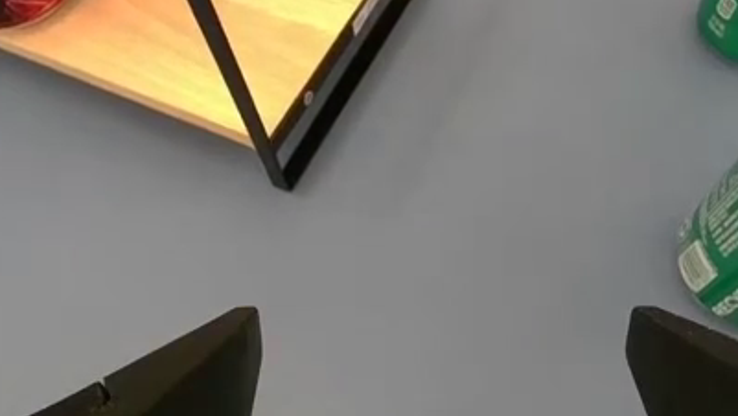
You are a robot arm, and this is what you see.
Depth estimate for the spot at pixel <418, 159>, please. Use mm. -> 323 mm
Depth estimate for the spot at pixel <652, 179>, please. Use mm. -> 305 mm
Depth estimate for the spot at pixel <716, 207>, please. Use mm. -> 235 mm
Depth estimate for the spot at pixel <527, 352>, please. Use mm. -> 270 mm
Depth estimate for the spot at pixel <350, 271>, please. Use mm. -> 296 mm
